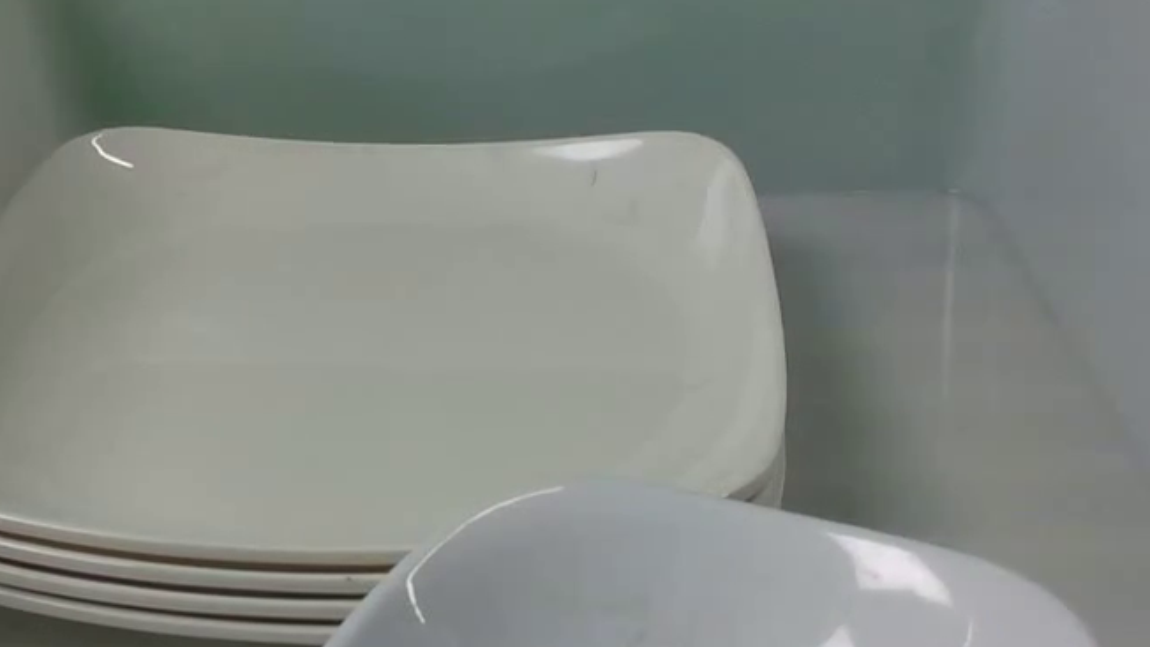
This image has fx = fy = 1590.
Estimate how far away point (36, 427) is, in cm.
43.0
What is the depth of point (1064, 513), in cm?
41.1
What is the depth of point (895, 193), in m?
0.585
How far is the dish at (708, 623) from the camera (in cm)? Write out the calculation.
Real size ≈ 12.2 cm
Edge pixels: (354, 610), (1086, 627)
Size in pixels = √((1086 - 354)² + (627 - 610)²) = 732 px
Distance from the camera = focal length × real size / size in pixels = 1590 × 12.2 / 732 = 26.5 cm
